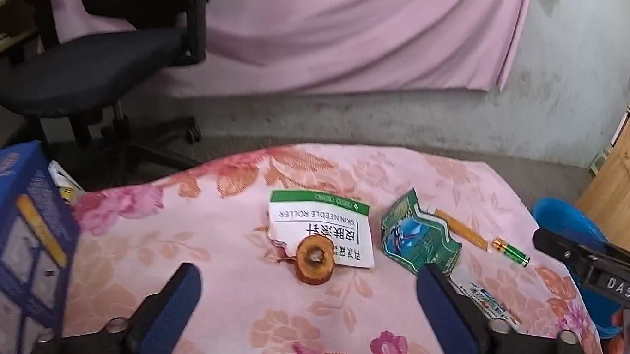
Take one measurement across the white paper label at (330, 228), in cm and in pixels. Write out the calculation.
Real span ≈ 7.2 cm
Endpoints: (268, 218), (370, 235)
Apparent span = sqrt((370 - 268)^2 + (235 - 218)^2) = 103 px
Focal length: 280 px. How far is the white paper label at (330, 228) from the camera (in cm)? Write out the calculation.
Depth = focal length * real span / apparent span = 280 * 7.2 / 103 = 19.6 cm
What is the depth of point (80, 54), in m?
0.397
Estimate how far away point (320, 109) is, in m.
1.103
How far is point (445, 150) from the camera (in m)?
1.304
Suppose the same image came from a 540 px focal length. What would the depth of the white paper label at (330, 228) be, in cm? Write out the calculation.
Depth = focal length * real span / apparent span = 540 * 7.2 / 103 = 37.7 cm
